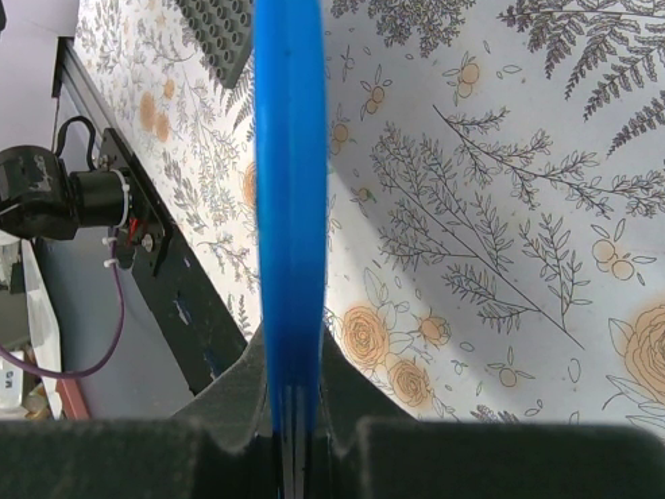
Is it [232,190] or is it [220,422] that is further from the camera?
[232,190]

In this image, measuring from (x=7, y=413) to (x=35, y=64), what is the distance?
6.073 feet

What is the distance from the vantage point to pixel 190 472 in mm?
34

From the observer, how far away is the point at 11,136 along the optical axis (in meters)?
0.780

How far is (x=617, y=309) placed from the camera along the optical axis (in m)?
0.222

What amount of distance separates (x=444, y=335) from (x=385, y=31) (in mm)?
171

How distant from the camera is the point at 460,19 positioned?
0.264m

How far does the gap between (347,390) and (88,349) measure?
79.6 cm

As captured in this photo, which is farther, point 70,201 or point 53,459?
point 70,201

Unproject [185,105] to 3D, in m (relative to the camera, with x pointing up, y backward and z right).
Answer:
(0.131, -0.479, -0.135)

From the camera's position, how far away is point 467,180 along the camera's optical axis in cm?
26.9

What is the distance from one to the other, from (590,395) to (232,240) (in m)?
0.290

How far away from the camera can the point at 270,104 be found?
0.060 m

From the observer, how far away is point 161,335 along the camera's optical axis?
0.567 meters

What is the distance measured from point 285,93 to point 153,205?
0.511 meters

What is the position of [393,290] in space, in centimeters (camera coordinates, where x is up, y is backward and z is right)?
(-2.4, -31.2, 3.5)

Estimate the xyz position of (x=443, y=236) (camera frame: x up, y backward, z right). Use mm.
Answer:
(7, -283, 58)

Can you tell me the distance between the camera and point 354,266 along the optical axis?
0.334 meters

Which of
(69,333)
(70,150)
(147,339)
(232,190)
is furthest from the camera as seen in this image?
(69,333)

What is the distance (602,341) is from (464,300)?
68 millimetres

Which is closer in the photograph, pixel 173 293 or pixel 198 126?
pixel 198 126

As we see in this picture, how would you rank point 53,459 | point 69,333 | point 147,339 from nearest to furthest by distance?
point 53,459
point 147,339
point 69,333

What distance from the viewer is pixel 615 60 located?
21.5 centimetres
